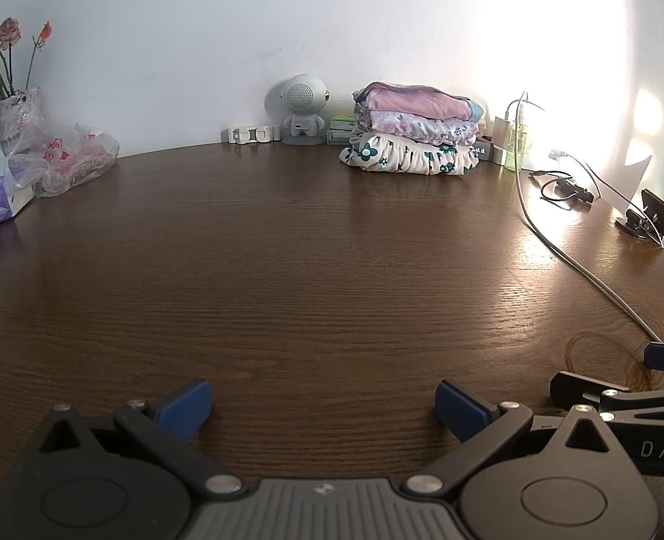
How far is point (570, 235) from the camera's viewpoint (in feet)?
1.072

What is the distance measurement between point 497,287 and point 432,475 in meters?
0.205

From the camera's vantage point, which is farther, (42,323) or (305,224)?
(305,224)

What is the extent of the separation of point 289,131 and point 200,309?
0.487 meters

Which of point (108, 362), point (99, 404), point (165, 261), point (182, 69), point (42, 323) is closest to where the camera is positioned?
point (99, 404)

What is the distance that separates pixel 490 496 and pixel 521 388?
13.0cm

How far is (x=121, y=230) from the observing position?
1.007 ft

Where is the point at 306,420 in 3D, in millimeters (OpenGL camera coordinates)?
(-12, -67, -142)

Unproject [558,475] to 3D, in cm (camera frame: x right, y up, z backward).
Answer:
(4.8, -4.1, -5.0)

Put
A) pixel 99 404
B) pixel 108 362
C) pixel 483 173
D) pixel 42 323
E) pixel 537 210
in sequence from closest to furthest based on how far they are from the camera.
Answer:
pixel 99 404, pixel 108 362, pixel 42 323, pixel 537 210, pixel 483 173

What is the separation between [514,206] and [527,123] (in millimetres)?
266

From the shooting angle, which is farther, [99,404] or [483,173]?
[483,173]

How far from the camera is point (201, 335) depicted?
0.186m

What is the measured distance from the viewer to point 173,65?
0.548 metres

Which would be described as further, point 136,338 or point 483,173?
point 483,173

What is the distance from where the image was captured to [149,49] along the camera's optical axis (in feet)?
1.699

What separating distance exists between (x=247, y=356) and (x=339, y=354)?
4.9cm

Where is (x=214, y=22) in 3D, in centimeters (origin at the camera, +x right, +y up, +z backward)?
(-22.1, 48.7, -50.7)

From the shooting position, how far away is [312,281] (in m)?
0.233

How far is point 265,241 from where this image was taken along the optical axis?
10.99 inches

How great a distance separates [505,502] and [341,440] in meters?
0.097

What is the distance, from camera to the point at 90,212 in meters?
0.359

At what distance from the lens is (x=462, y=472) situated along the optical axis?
0.059 metres
